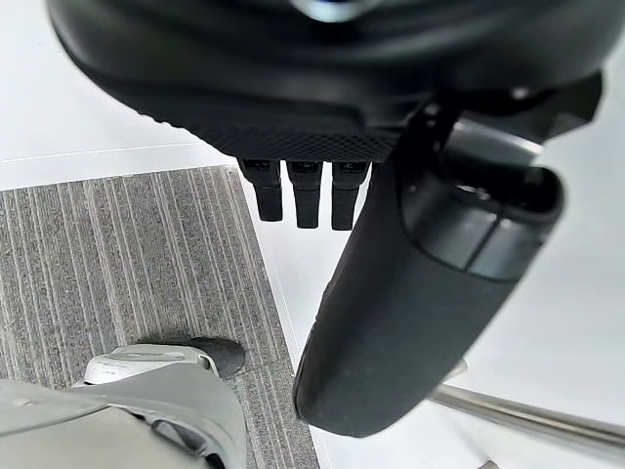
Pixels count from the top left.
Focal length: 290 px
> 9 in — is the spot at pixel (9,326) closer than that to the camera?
nope
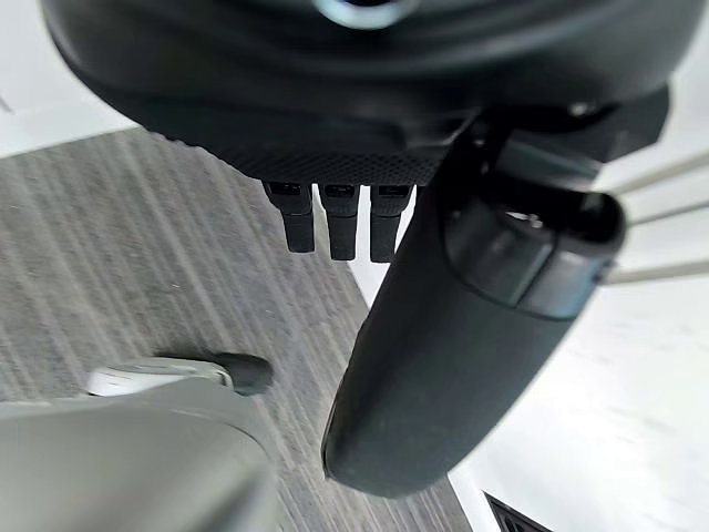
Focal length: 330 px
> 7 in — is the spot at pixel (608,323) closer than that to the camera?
nope
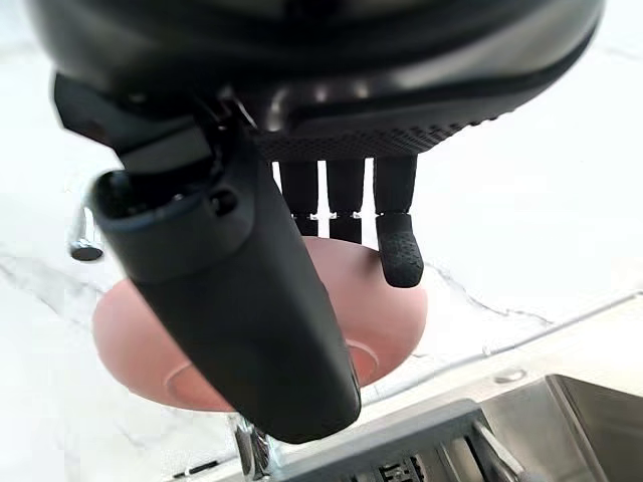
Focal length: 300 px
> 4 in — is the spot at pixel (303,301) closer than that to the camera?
yep
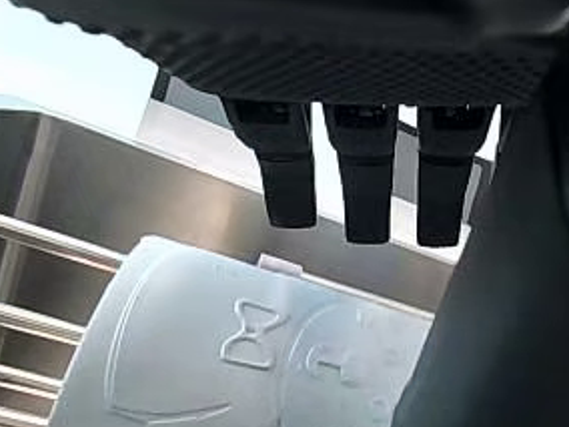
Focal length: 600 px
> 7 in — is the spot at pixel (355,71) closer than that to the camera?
yep
